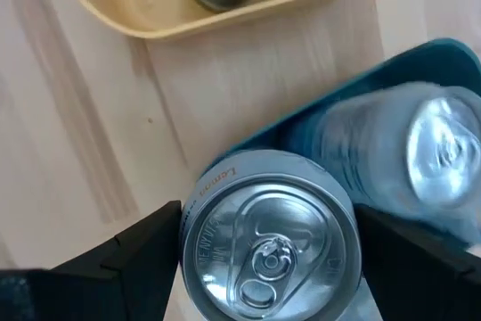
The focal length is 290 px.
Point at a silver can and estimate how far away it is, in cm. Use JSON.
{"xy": [271, 253], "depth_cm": 8.8}
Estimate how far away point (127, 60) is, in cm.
19.9
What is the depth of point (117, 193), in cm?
21.4
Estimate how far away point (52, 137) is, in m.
0.20
